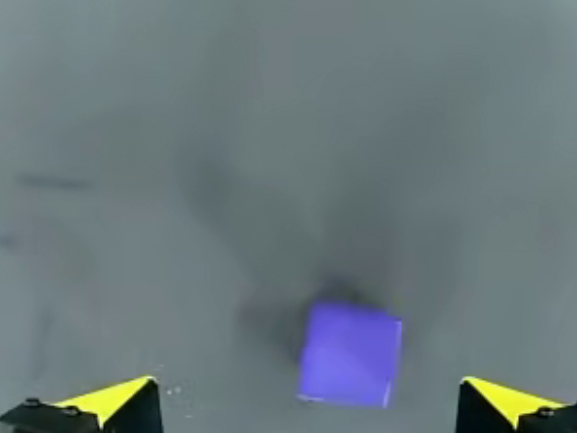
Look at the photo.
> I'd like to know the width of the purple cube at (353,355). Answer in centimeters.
Around 3.1 centimeters across.
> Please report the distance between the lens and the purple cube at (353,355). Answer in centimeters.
12.7 centimeters, roughly.
